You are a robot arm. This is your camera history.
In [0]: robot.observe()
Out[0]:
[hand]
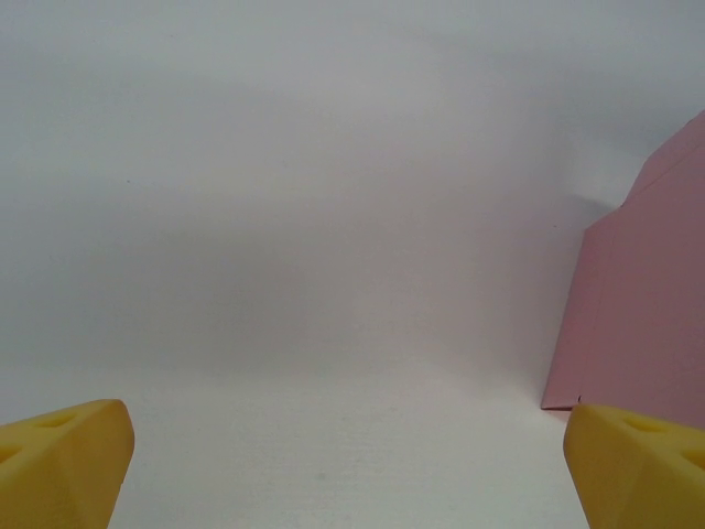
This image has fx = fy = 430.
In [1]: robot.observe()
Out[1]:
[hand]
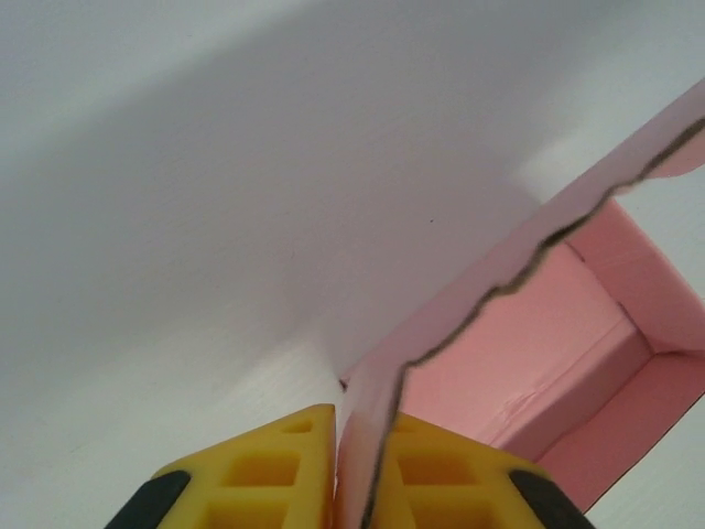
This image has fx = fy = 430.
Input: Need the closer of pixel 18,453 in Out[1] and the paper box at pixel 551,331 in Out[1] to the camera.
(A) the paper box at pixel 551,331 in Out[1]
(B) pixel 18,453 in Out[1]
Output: (B) pixel 18,453 in Out[1]
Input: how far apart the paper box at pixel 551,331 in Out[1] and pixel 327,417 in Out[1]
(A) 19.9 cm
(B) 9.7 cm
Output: (A) 19.9 cm
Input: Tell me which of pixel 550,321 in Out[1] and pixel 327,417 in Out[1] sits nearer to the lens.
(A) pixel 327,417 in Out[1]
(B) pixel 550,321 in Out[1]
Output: (A) pixel 327,417 in Out[1]
